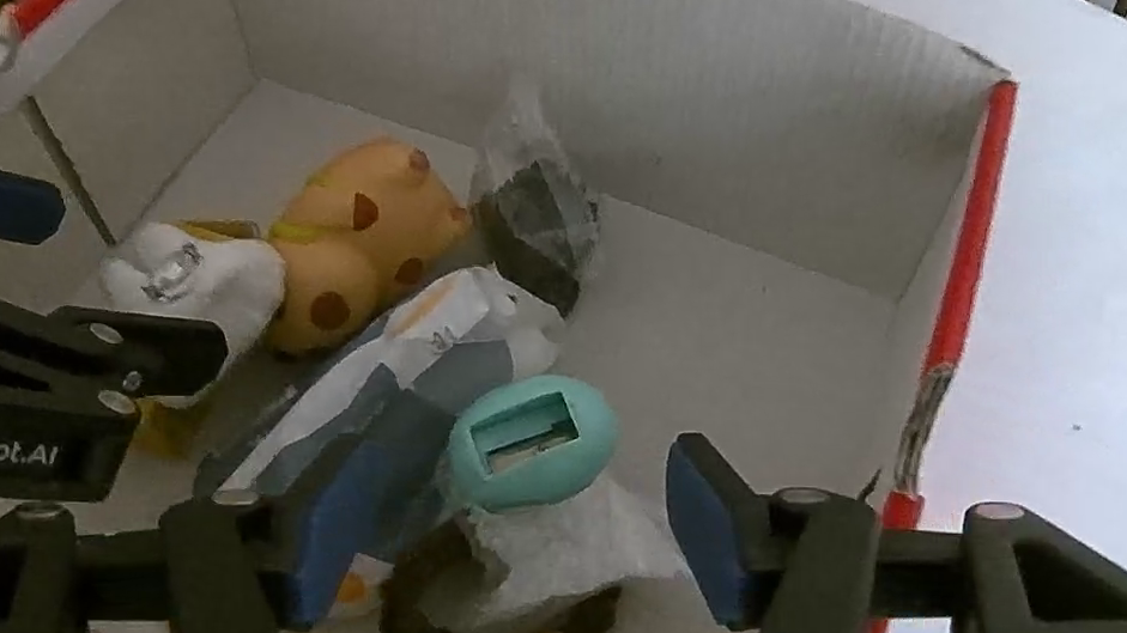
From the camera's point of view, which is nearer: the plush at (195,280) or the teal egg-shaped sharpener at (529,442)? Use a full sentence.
Out of the plush at (195,280) and the teal egg-shaped sharpener at (529,442), closest to the camera is the teal egg-shaped sharpener.

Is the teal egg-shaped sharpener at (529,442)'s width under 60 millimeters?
yes

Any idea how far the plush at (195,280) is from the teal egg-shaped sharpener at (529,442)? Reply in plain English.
Straight-line distance, the plush at (195,280) to the teal egg-shaped sharpener at (529,442): 4.1 inches.

